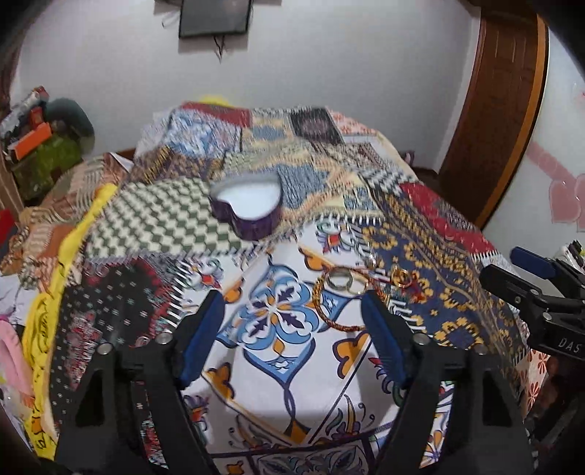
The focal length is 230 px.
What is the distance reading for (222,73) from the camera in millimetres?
1039

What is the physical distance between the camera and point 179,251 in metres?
0.242

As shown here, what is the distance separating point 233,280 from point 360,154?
0.546m

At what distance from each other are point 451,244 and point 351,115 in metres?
1.485

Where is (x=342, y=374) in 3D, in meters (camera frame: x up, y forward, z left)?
(-0.084, 0.115, -0.030)

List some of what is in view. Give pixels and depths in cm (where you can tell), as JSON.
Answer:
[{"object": "beaded bangle", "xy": [338, 305]}, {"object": "purple heart-shaped box", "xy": [246, 209], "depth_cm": 26.7}, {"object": "silver ring", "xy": [339, 282]}, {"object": "patchwork bedspread", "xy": [450, 289], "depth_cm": 17.1}, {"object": "small gold ring", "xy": [400, 278]}]

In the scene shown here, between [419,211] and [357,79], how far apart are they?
139.0 centimetres

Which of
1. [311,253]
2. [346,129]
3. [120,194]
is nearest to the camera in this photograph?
[311,253]

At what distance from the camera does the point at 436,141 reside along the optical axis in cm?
170.4

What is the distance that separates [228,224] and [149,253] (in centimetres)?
10.9

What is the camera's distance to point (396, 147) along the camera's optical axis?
1699 millimetres

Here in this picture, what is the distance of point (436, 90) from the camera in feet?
4.320

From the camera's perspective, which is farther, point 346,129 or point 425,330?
point 346,129

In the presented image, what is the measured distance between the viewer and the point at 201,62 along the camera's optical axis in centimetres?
94.6

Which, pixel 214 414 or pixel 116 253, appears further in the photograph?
pixel 116 253

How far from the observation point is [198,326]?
0.077 m

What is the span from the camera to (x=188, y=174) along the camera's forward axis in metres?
0.393

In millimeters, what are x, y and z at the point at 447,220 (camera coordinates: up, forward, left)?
(24, 306, -253)
